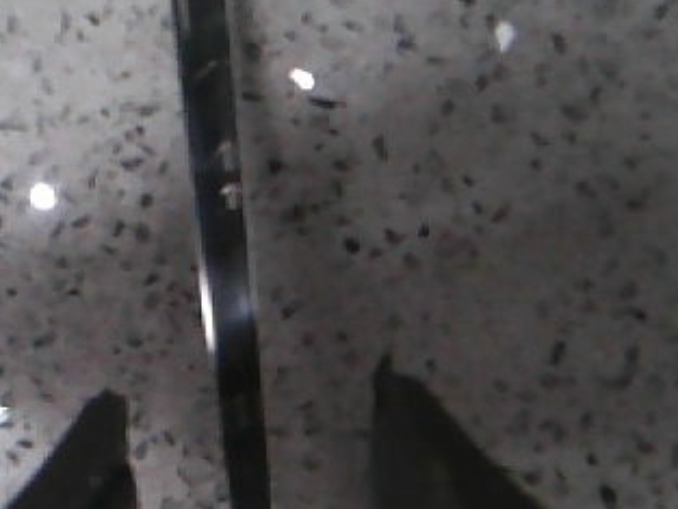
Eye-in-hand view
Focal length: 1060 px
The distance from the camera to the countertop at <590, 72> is 14.1 cm.
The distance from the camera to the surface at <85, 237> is 13.9 cm.
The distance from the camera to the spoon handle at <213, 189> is 13.9 cm.
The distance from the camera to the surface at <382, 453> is 10.6 cm.
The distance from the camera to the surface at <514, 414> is 14.8 cm.
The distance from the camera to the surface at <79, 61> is 13.5 cm.
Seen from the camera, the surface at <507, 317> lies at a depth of 14.6 cm.
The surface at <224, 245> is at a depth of 14.0 cm.
